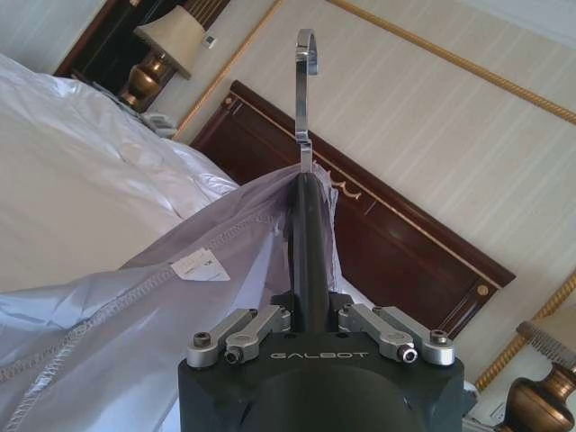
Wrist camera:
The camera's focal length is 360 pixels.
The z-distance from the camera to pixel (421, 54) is two hundred two centimetres.
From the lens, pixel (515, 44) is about one hundred eighty-five centimetres away.
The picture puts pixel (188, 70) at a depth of two hundred forty-two centimetres.
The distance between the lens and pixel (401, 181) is one hundred ninety-two centimetres.
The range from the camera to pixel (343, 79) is two hundred sixteen centimetres.
